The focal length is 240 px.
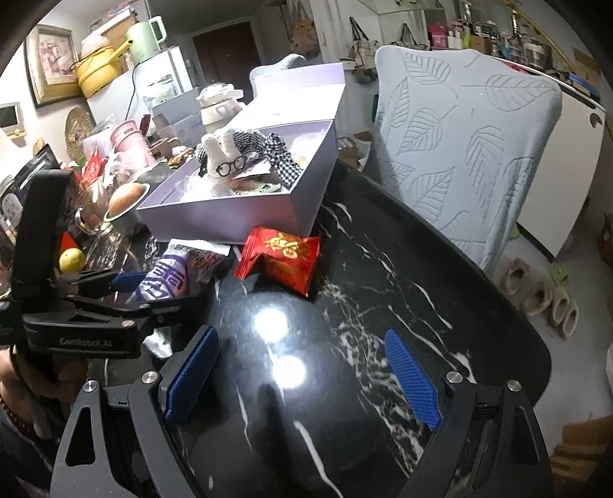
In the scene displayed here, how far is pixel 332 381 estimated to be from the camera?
135 millimetres

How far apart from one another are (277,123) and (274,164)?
116 mm

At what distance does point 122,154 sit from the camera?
367 millimetres

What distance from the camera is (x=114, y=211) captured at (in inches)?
10.76

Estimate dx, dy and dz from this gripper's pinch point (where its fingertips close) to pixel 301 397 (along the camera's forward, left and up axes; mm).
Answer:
(2, 2, -49)

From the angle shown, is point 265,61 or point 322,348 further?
point 265,61

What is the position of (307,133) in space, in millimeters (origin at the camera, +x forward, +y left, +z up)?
(335, -9, 202)

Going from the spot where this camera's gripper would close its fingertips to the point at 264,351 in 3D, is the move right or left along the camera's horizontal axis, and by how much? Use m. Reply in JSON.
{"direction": "left", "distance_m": 0.028}

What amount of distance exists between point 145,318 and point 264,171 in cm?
22.8

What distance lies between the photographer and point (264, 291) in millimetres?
194

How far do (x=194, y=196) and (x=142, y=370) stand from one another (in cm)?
25.2

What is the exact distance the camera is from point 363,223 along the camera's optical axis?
0.743ft

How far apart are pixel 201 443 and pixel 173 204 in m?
0.224

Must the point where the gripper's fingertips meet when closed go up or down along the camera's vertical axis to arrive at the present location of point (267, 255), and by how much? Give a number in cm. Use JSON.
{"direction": "up", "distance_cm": 4.1}

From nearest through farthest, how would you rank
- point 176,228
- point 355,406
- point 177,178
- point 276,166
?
point 355,406 → point 176,228 → point 276,166 → point 177,178

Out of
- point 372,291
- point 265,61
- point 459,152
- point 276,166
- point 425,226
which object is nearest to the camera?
point 372,291

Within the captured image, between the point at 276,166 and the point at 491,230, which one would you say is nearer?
the point at 276,166

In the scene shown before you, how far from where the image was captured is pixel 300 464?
100 millimetres

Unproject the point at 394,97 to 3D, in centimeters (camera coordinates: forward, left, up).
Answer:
(41.7, -21.4, 38.0)

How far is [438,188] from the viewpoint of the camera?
390mm

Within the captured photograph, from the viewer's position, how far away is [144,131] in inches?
19.01

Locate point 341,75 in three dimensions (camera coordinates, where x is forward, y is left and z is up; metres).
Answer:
(0.407, -0.089, 0.420)

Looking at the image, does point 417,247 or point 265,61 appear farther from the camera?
point 265,61

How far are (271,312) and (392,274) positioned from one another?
0.100 meters

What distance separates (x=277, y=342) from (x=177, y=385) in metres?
0.097

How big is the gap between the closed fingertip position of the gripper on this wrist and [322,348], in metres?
0.034

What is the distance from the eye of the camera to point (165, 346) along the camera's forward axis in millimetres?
172
